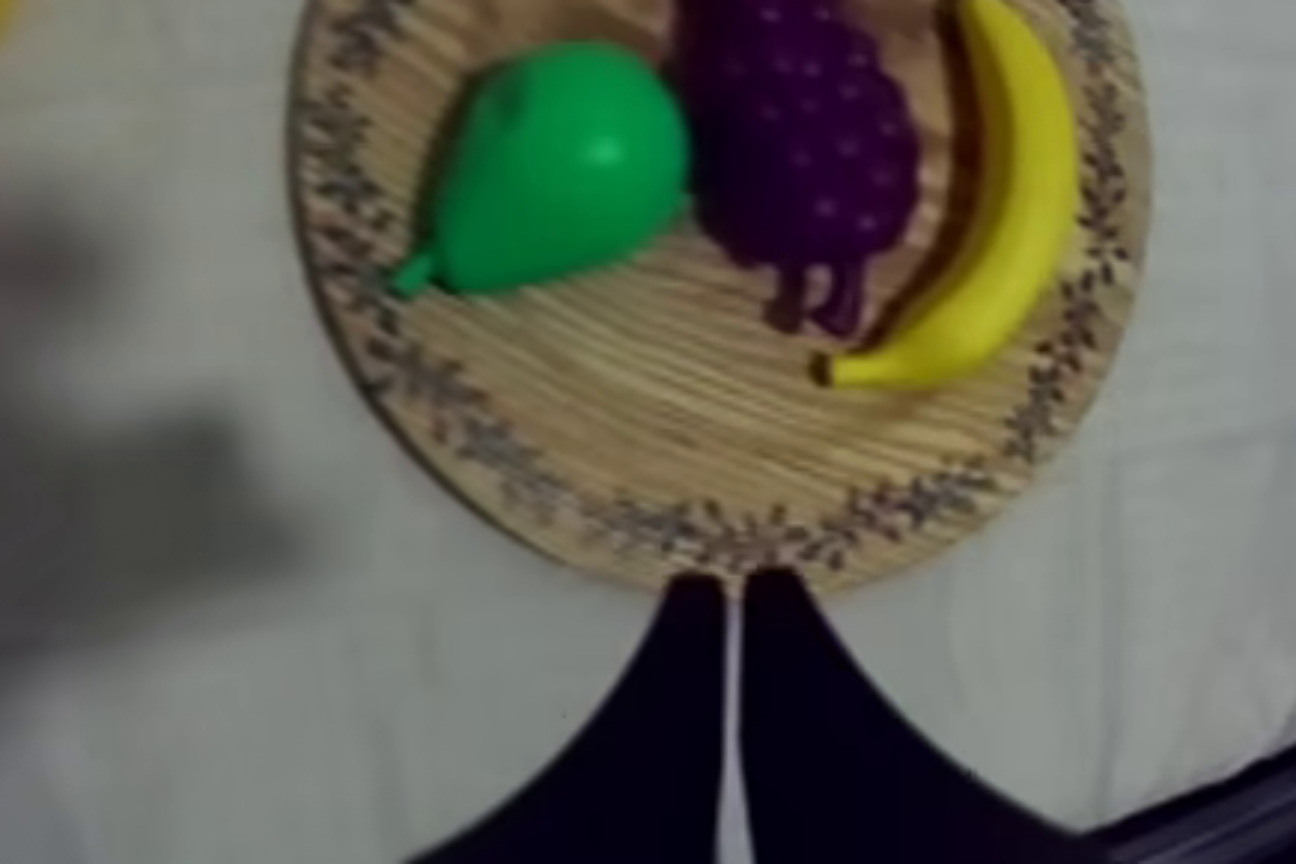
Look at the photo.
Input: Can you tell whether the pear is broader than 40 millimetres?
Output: Yep
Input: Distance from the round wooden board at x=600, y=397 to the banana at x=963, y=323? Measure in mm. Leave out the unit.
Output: 127
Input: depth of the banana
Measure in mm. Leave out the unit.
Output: 394
